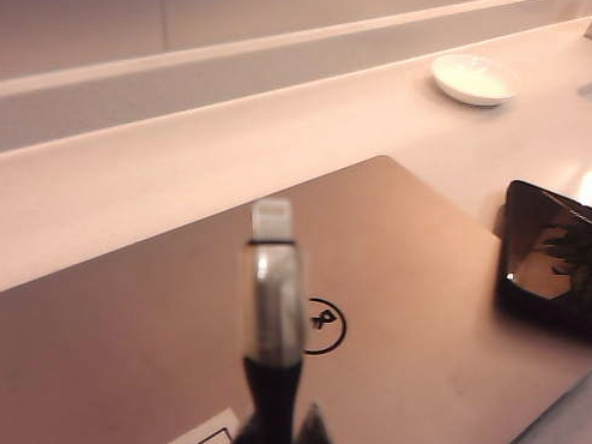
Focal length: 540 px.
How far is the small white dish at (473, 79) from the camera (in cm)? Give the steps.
Real span: about 9.9 cm
Opposite edges: (431, 71), (516, 88)
Apparent span = sqrt((516 - 431)^2 + (88 - 71)^2) = 87 px
Depth = focal length * real span / apparent span = 540 * 9.9 / 87 = 61.4 cm
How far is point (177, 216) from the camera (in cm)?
40.0
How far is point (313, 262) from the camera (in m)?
0.35
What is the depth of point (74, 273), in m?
0.32
